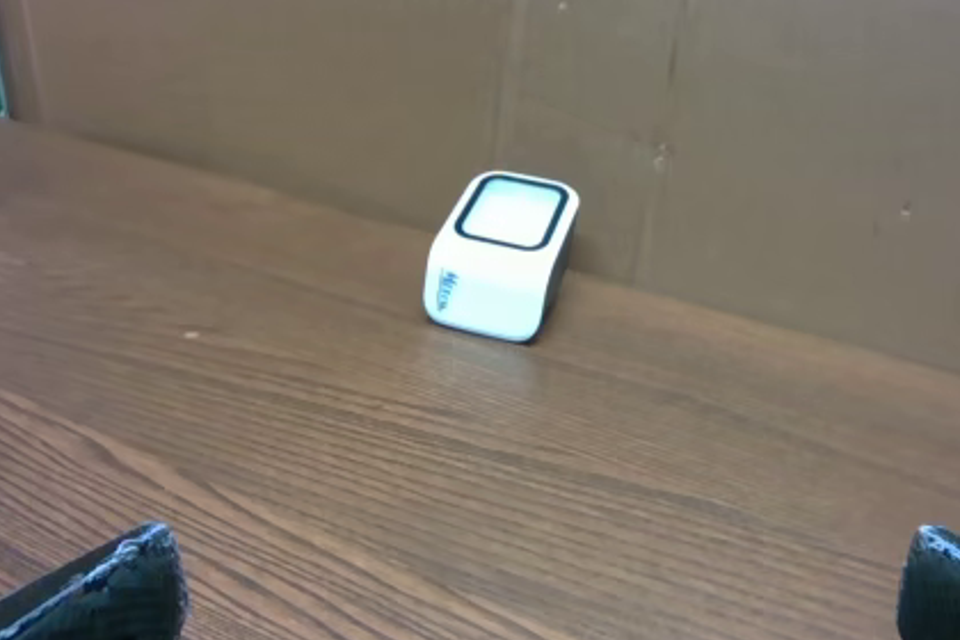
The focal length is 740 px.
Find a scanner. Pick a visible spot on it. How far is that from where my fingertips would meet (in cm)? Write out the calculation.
Where the fingertips would meet: pixel (535, 566), depth ≈ 9.5 cm
Scanner: pixel (501, 259), depth ≈ 52.2 cm
Ahead = object depth - fingertip depth = 52.2 - 9.5 = 42.7 cm
Right of the fingertips ≈ -2.5 cm
Down from the fingertips ≈ -5.9 cm
Total distance = sqrt(ahead^2 + right^2 + down^2) = sqrt(42.7^2 + (-2.5)^2 + (-5.9)^2) = 43.2 cm
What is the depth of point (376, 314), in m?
0.551
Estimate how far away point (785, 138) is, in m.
0.569
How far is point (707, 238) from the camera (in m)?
0.619
